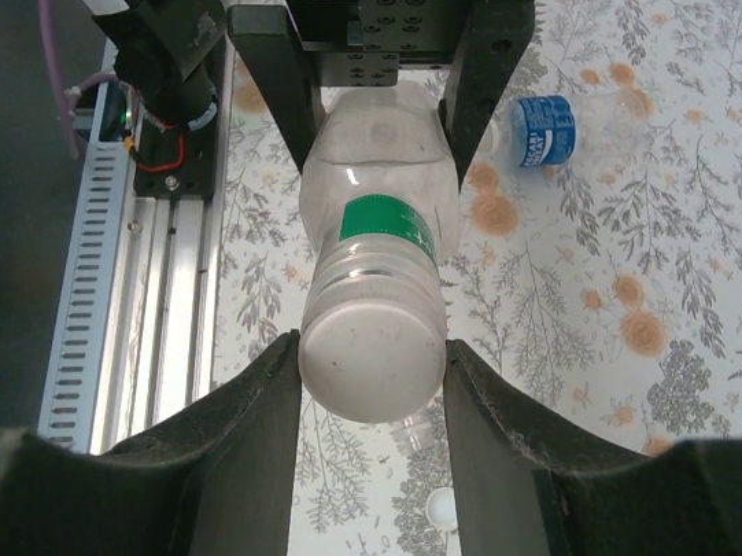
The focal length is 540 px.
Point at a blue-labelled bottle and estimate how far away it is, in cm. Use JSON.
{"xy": [543, 132], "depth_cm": 48.6}
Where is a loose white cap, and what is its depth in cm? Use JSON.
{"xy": [442, 505], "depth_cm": 41.9}
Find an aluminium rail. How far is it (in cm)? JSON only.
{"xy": [159, 297], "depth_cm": 46.1}
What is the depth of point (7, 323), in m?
0.44
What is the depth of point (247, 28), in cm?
18.1
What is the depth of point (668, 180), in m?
0.55
